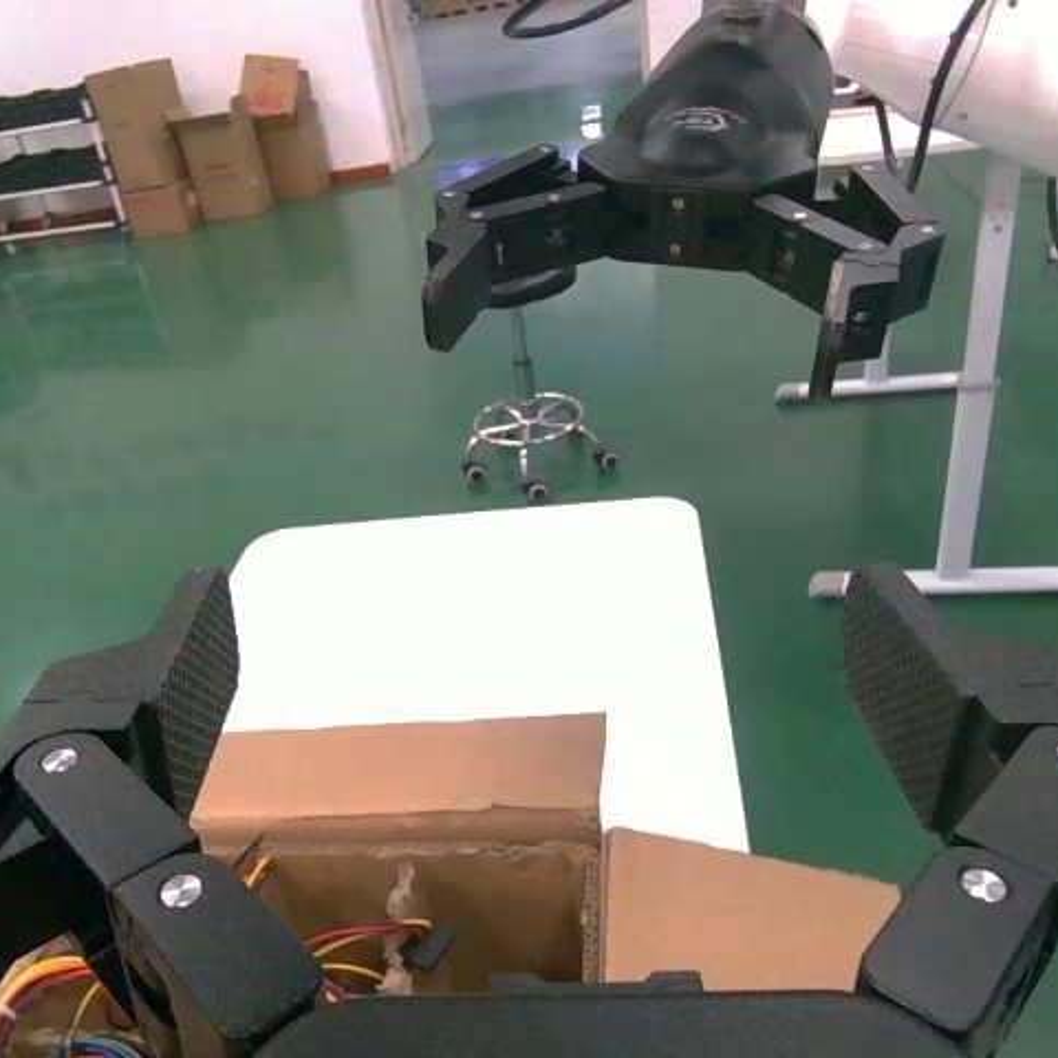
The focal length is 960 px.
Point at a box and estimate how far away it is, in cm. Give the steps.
Pixel: (166, 210)
Edges: (128, 218), (197, 203)
Size in pixels = sqrt((197 - 128)^2 + (218 - 203)^2) = 71 px
Actual size ≈ 37.8 cm
Distance from the camera = focal length * actual size / size in pixels = 960 * 37.8 / 71 = 511.1 cm
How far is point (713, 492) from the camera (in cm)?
233.3
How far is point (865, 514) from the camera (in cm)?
216.7
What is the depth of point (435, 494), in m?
2.648
